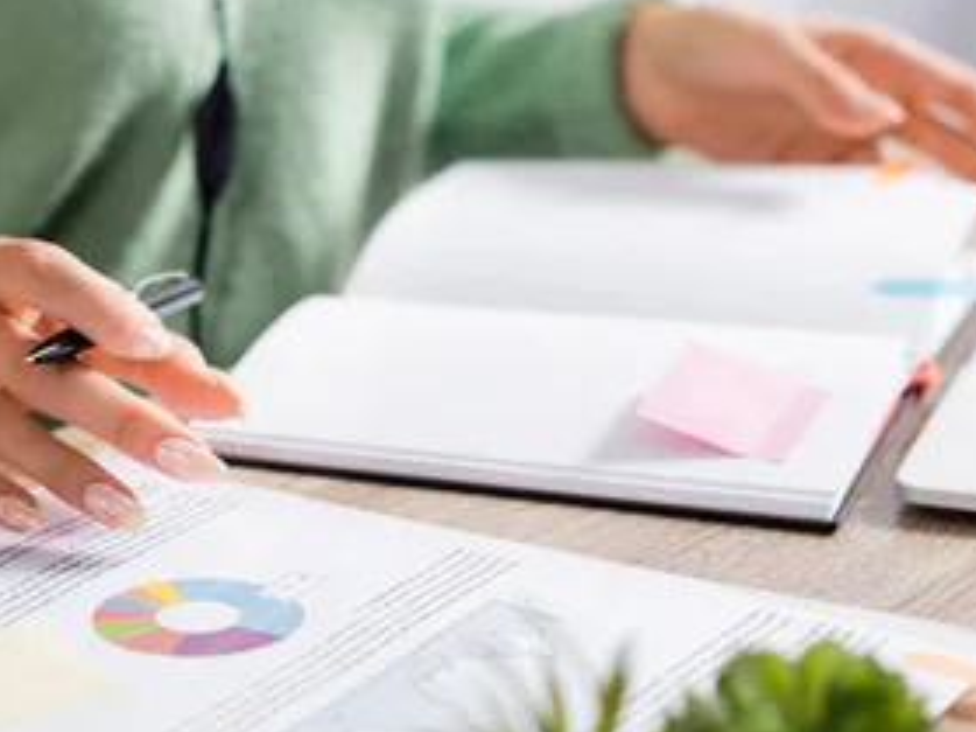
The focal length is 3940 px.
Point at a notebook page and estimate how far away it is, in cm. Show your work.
Position in the image: (543, 404)
Edge pixels: (236, 376), (879, 425)
Size in pixels = sqrt((879 - 236)^2 + (425 - 376)^2) = 645 px
Actual size ≈ 18.0 cm
Distance from the camera = focal length * actual size / size in pixels = 3940 * 18.0 / 645 = 110.0 cm
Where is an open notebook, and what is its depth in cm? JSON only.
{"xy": [620, 320], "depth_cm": 116.1}
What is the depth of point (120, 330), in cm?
99.9
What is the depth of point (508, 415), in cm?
108.9
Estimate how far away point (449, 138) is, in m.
1.470
